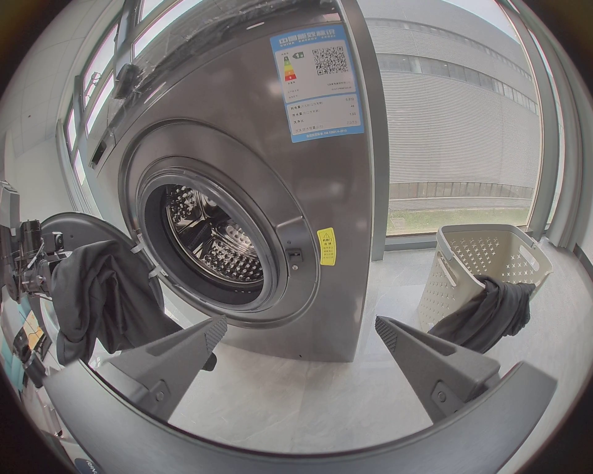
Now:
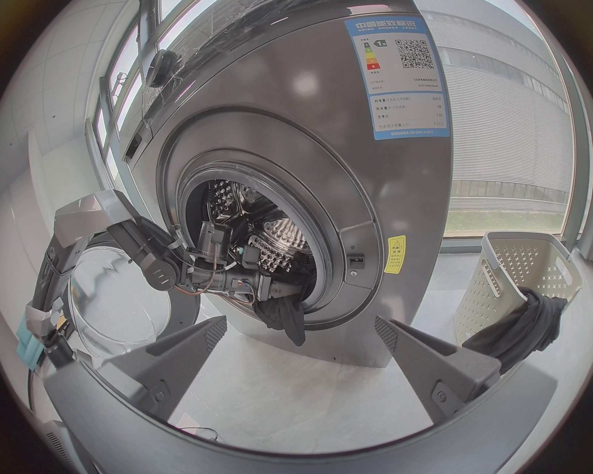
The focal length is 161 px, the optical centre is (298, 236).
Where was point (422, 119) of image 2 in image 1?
[335, 120]
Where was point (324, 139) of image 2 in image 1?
[251, 146]
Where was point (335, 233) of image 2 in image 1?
[272, 230]
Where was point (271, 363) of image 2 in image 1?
[242, 365]
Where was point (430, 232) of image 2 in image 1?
[356, 223]
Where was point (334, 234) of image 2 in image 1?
[272, 230]
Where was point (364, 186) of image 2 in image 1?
[289, 185]
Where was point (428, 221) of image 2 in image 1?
[352, 213]
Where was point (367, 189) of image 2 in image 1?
[292, 187]
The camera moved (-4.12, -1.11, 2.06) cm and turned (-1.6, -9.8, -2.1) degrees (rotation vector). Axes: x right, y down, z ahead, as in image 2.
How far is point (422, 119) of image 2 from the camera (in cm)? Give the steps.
Match in image 1: (335, 120)
Lens distortion: too large to triangulate
Depth ≈ 8.8 cm
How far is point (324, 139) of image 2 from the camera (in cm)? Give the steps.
Match in image 1: (251, 146)
Lens distortion: too large to triangulate
Depth ≈ 12.8 cm
